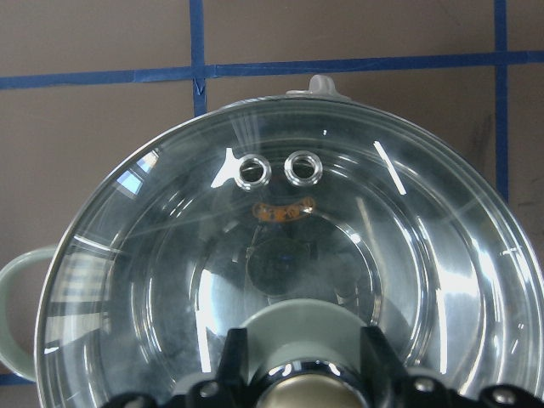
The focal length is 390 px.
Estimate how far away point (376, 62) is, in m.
0.310
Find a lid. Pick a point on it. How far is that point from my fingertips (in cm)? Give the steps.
Where the fingertips would meet: pixel (303, 349), depth ≈ 16.0 cm
Lid: pixel (174, 276), depth ≈ 25.1 cm
Forward = object depth − fingertip depth = 25.1 − 16.0 = 9.1 cm
Right of the fingertips ≈ -7.6 cm
Down from the fingertips ≈ -1.2 cm
Total distance = √(forward² + right² + down²) = √(9.1² + (-7.6)² + (-1.2)²) = 11.9 cm
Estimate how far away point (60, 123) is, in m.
0.308
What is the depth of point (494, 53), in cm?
31.2
